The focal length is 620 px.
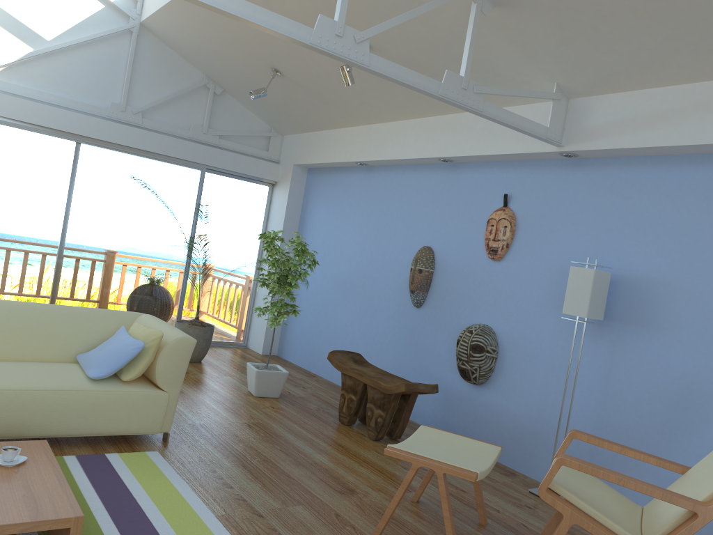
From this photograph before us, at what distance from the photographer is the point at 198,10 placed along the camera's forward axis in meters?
5.42

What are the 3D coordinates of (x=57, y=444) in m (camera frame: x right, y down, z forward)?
(-1.63, 0.97, 3.37)

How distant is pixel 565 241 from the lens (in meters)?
4.21

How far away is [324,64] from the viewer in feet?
17.2

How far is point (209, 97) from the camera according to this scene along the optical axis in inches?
265

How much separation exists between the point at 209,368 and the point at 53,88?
3058mm

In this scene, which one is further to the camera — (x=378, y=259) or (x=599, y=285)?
(x=378, y=259)

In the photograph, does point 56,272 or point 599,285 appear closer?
point 599,285

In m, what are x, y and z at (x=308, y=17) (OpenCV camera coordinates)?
(-0.37, -1.90, 4.68)

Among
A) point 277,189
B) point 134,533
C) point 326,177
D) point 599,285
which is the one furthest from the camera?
point 277,189

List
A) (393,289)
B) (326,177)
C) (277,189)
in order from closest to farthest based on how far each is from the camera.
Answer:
(393,289) → (326,177) → (277,189)

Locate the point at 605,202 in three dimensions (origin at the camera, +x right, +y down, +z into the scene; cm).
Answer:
(162, -42, 401)

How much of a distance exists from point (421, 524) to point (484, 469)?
0.50m

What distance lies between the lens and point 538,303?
4.33 metres

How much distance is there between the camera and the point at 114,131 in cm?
616

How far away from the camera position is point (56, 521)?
2.14 meters

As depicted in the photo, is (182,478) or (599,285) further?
(599,285)

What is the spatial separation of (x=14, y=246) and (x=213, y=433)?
321 cm

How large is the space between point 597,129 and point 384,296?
2493 millimetres

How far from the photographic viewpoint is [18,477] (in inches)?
94.9

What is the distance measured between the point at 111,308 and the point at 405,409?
140 inches

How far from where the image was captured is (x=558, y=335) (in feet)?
13.7

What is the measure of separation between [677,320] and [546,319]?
89 cm
